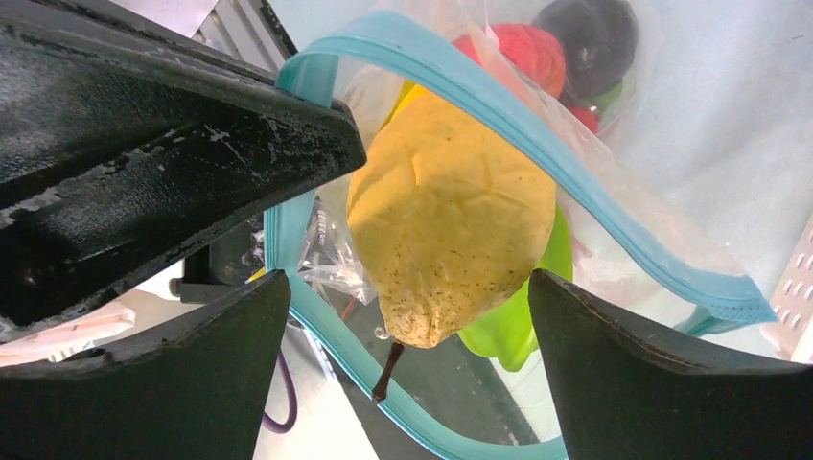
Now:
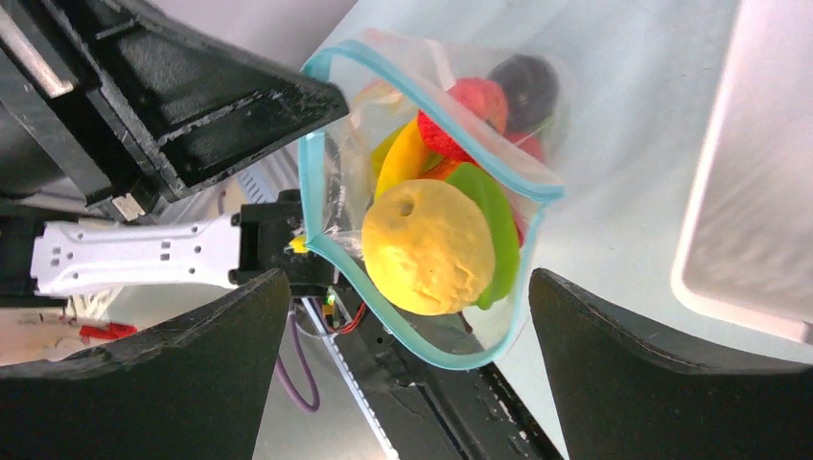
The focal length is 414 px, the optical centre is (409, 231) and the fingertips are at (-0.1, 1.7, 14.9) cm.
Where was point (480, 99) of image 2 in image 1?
[531, 58]
